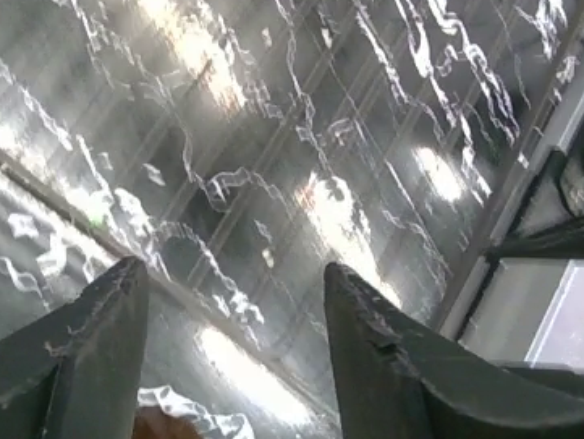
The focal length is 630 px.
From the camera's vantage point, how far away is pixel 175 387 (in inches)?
13.44

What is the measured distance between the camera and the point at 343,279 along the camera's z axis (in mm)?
131

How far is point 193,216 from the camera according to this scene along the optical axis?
1.082ft

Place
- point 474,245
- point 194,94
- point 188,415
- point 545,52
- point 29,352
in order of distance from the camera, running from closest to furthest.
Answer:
1. point 29,352
2. point 194,94
3. point 188,415
4. point 474,245
5. point 545,52

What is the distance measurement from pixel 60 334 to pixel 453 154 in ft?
1.45

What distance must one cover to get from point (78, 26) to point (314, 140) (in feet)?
0.54

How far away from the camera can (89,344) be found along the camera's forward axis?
9.0 centimetres

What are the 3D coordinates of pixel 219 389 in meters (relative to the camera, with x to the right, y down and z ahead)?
(-0.042, 0.097, 0.364)

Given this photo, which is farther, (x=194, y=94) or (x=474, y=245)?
(x=474, y=245)

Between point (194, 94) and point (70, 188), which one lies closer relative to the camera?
point (70, 188)

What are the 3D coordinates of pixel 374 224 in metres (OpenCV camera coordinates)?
(0.056, 0.003, 0.442)

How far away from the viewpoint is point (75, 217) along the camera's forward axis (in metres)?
0.28

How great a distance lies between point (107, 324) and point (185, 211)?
0.23 metres

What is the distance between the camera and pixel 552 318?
67.5 centimetres

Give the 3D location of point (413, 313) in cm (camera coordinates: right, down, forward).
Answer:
(9.2, 7.1, 49.5)

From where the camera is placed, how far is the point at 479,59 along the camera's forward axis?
1.651 feet

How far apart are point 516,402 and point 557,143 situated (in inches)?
23.77

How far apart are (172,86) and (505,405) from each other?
0.875 ft

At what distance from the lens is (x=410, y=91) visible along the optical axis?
446 millimetres

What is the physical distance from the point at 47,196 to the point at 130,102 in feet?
0.19

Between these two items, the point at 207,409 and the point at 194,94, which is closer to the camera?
the point at 194,94

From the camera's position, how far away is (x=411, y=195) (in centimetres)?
46.7

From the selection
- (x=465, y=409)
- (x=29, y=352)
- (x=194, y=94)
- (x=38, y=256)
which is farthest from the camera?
(x=194, y=94)
